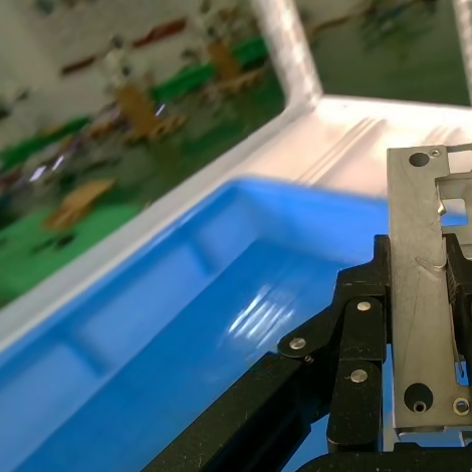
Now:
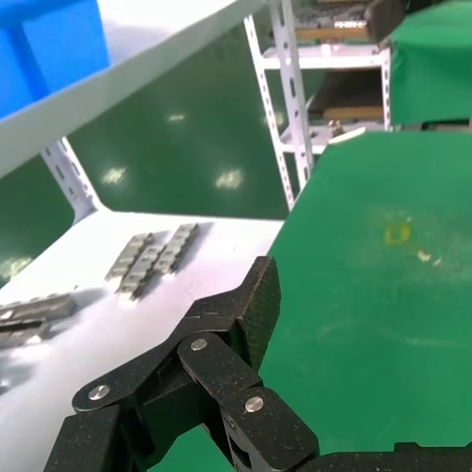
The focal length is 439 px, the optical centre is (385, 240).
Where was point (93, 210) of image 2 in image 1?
hidden
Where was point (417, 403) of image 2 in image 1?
out of view
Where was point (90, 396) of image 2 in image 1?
on the gripper
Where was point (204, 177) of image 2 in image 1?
hidden
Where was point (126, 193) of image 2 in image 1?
hidden
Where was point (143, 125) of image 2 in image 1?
hidden
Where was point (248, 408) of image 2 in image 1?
on the gripper
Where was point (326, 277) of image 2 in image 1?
out of view
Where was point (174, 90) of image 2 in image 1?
hidden
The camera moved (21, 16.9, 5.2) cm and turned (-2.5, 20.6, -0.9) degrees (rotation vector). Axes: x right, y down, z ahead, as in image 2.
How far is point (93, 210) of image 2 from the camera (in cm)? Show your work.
In image 1: hidden, so can't triangulate
Depth by eye ≈ 87.0 cm
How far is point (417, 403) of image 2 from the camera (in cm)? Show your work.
In image 1: out of view, so can't triangulate
Depth by eye ≈ 39.4 cm
